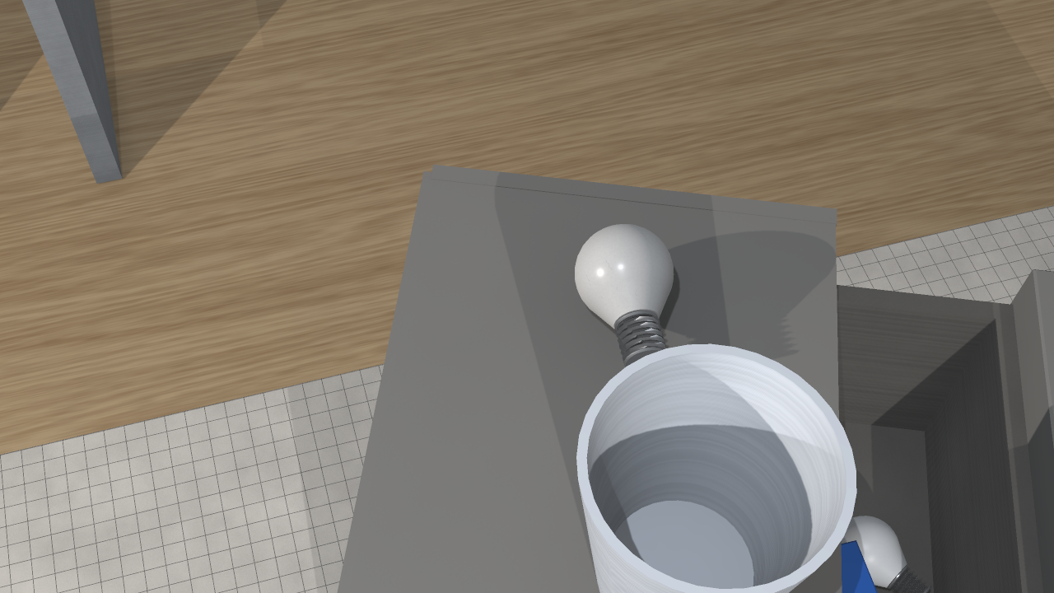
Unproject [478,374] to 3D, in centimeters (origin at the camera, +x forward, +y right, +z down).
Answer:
(48.5, -1.8, 2.9)

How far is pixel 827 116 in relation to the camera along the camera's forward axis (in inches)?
88.65

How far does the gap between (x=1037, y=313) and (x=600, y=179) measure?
1655 millimetres

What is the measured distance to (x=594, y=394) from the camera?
1.579ft

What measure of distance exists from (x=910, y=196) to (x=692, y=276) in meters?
1.754

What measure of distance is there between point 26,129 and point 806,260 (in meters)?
1.942

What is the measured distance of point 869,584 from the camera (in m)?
0.521

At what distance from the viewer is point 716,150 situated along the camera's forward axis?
2.203 meters

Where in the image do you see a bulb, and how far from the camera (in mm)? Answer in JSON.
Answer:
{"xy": [627, 285], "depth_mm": 470}

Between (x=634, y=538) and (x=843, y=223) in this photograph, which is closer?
(x=634, y=538)

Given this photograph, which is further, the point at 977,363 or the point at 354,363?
the point at 354,363

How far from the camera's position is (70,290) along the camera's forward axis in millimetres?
2012

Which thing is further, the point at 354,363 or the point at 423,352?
the point at 354,363

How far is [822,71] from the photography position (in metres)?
2.310

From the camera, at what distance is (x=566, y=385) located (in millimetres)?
483

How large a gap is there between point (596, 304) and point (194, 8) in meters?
2.044

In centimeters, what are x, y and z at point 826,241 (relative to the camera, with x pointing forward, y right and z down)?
(52.3, 12.1, -2.2)

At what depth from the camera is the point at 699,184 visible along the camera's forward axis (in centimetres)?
216.1
